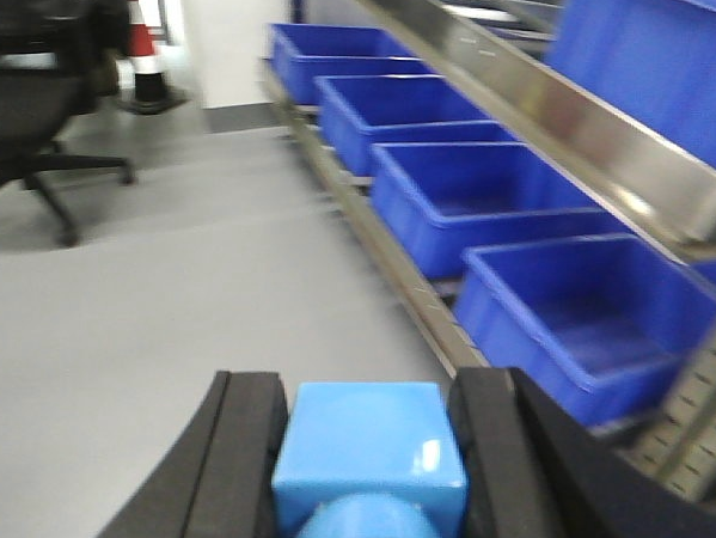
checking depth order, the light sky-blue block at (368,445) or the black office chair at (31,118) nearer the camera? The light sky-blue block is closer.
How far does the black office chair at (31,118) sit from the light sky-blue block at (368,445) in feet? About 5.8 feet, straight-line.
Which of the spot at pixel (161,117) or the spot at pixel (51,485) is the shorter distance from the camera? The spot at pixel (51,485).
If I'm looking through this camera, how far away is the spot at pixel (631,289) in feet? Roughly 4.2 feet from the viewpoint.
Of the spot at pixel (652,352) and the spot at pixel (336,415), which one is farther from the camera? The spot at pixel (652,352), by depth.
